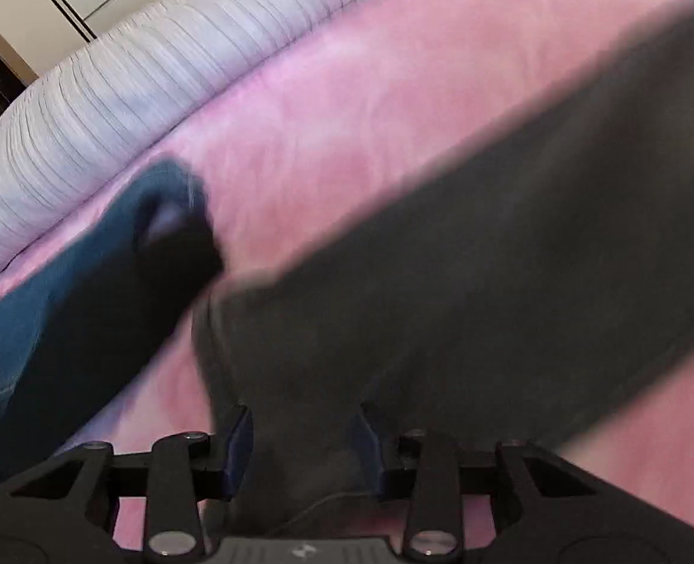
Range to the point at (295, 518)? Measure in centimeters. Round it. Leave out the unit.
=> 15
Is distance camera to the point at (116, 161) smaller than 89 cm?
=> Yes.
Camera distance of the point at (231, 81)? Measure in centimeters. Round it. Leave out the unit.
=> 48
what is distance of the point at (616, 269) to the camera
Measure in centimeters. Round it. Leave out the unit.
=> 17
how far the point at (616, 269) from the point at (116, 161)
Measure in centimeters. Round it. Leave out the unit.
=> 50
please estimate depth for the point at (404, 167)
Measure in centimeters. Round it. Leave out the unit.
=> 27
